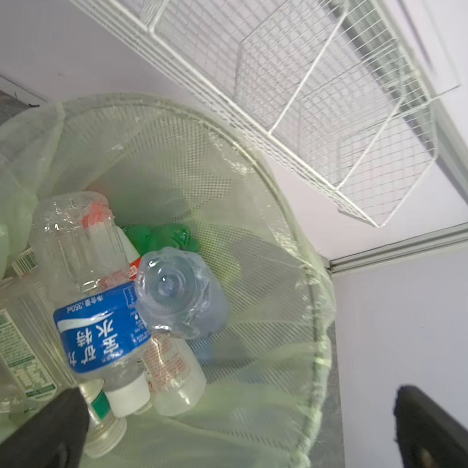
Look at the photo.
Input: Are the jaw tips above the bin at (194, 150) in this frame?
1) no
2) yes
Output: 1) no
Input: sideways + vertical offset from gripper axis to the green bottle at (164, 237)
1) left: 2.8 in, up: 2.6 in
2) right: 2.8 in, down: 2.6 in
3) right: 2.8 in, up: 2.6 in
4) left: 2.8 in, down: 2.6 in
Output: 4) left: 2.8 in, down: 2.6 in
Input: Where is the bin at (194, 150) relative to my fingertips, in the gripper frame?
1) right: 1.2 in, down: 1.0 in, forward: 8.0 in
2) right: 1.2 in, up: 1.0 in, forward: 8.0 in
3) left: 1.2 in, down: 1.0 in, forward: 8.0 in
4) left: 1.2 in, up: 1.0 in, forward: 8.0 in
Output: 4) left: 1.2 in, up: 1.0 in, forward: 8.0 in
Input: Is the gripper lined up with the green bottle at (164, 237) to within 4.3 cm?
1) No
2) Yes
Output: 1) No
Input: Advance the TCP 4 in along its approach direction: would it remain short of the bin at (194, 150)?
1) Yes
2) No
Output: 1) Yes
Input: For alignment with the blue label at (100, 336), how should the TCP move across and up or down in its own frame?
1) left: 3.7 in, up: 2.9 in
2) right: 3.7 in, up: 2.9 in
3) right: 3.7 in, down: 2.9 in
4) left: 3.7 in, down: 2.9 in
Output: 4) left: 3.7 in, down: 2.9 in
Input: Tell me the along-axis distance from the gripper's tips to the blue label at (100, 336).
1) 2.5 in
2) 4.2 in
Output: 2) 4.2 in
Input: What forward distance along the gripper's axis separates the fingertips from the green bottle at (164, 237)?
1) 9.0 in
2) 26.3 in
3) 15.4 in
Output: 1) 9.0 in
